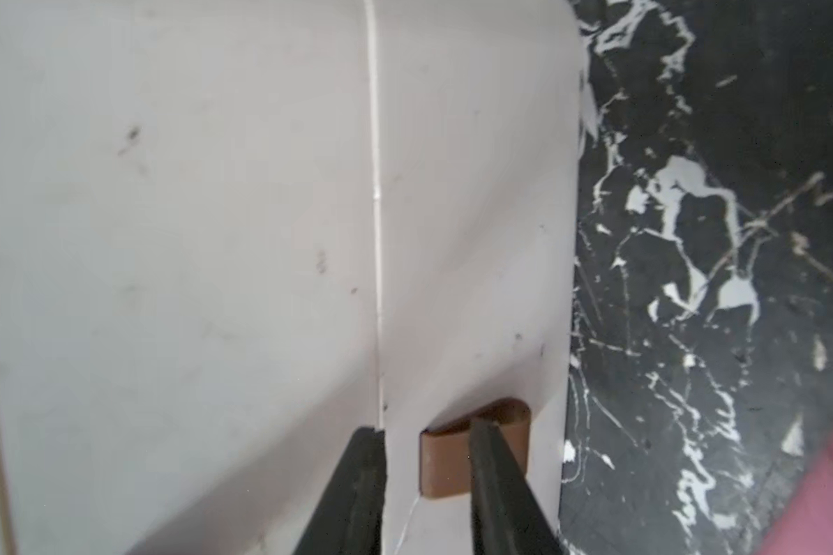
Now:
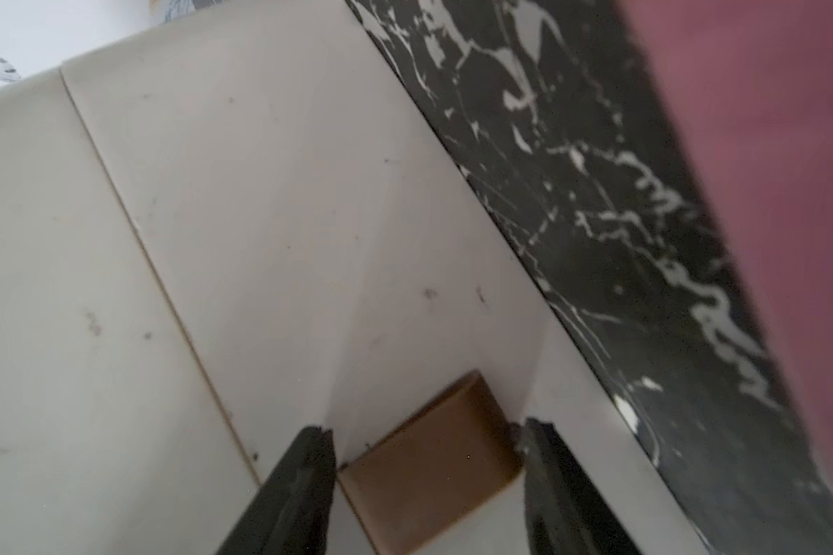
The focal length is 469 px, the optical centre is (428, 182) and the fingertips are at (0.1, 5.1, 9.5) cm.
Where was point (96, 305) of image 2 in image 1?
[328, 248]
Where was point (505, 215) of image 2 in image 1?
[585, 310]
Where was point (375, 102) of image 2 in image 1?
[556, 174]
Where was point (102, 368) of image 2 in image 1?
[316, 302]
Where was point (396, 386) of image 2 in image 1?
[472, 389]
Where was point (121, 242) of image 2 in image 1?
[362, 203]
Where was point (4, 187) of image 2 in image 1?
[287, 97]
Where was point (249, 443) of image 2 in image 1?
[385, 398]
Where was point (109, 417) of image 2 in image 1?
[303, 341]
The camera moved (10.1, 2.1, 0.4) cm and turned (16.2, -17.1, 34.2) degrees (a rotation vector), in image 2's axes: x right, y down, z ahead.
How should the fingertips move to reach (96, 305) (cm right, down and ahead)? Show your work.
Match in image 1: (328, 248)
Lens distortion: small
Without the rotation = (328, 248) rotated by (-16.2, 17.1, -34.2) degrees = (560, 393)
Parallax in x = 560 - 96 = 464 px
Pixels from centre = 560 - 428 = 132 px
Depth = (focal length * move right - pixels from centre * move ahead) / parallax = (469 * 10.1 - 132 * 0.4) / 464 = (4736.9 - 52.8) / 464 = 4684.1 / 464 = 10.1 cm
Right of the camera ~ -7.1 cm
Down from the camera ~ 2.5 cm
Offset = (right, down, depth) - fingertips = (-7.1, 2.5, 10.1) - (0.1, 5.1, 9.5) = (-7.2, -2.6, 0.6) cm
Is that point where the fingertips would close? no
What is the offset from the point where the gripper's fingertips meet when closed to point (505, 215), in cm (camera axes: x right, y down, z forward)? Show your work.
Match in image 1: (585, 310)
Lens distortion: small
Without the rotation = (585, 310) rotated by (-16.2, 17.1, -34.2) degrees = (893, 301)
Parallax in x = 893 - 505 = 388 px
Pixels from centre = 893 - 428 = 465 px
Depth = (focal length * move right - pixels from centre * move ahead) / parallax = (469 * 10.1 - 465 * 0.4) / 388 = (4736.9 - 186) / 388 = 4550.9 / 388 = 11.7 cm
Right of the camera = (x - centre x) * depth / focal length = (505 - 428) * 11.7 / 469 = 1.9 cm
Down from the camera = (y - centre y) * depth / focal length = (215 - 182) * 11.7 / 469 = 0.8 cm
Offset = (right, down, depth) - fingertips = (1.9, 0.8, 11.7) - (0.1, 5.1, 9.5) = (1.8, -4.3, 2.2) cm
Is that point where the fingertips would close? no
